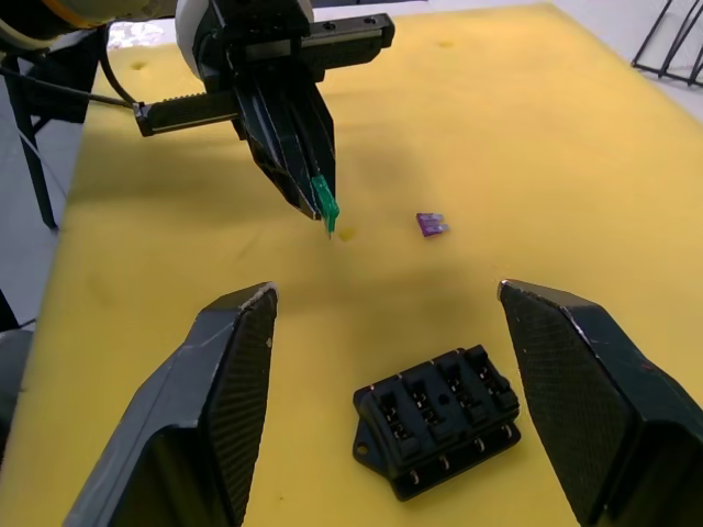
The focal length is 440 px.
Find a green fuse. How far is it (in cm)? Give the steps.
Location: (327, 203)
Endpoints: (319, 176), (334, 226)
Apparent size = √((334 - 319)² + (226 - 176)²) = 52 px
Physical size ≈ 1.9 cm
Distance from the camera = focal length × physical size / apparent size = 440 × 1.9 / 52 = 16.1 cm
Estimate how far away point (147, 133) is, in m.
0.19
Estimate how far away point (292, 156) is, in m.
0.16
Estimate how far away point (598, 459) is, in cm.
6.6
